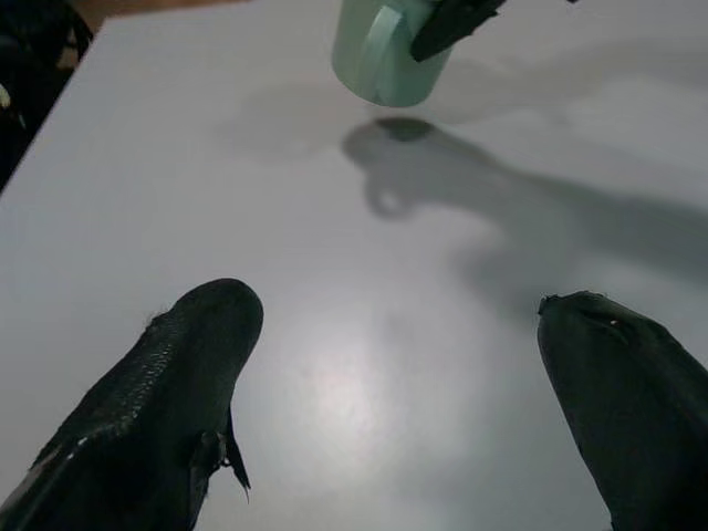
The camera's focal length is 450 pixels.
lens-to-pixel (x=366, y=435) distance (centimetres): 19.0
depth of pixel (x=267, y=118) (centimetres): 35.1
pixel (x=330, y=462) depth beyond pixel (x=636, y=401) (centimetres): 11.4
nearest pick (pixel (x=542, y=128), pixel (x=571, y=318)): pixel (x=571, y=318)
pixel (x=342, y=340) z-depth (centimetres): 22.2
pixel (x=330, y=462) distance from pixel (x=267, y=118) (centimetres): 26.3
